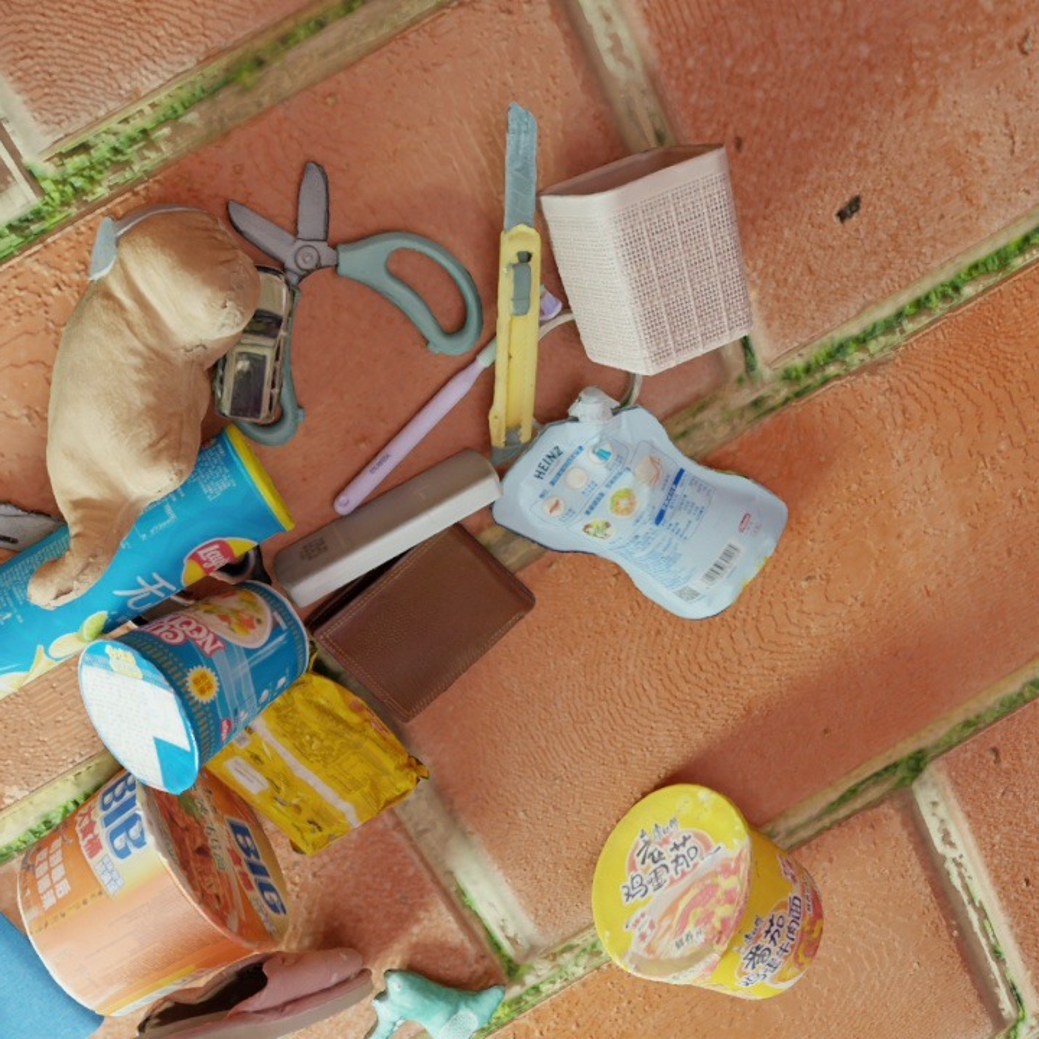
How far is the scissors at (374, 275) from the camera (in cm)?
78.9
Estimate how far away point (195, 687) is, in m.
0.726
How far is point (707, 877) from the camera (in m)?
0.883
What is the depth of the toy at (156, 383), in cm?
71.9
